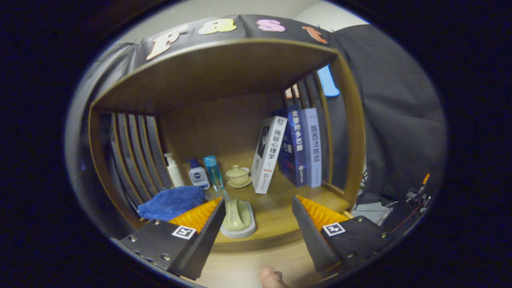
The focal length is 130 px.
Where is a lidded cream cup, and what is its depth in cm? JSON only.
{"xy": [238, 176], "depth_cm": 40.8}
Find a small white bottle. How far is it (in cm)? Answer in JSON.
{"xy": [199, 175], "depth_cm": 43.0}
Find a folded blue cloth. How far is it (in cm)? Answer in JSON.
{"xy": [172, 202], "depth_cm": 25.8}
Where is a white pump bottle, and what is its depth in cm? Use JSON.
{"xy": [174, 170], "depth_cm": 40.7}
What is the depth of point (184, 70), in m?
0.173
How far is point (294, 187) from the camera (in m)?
0.383
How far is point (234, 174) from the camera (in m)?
0.416
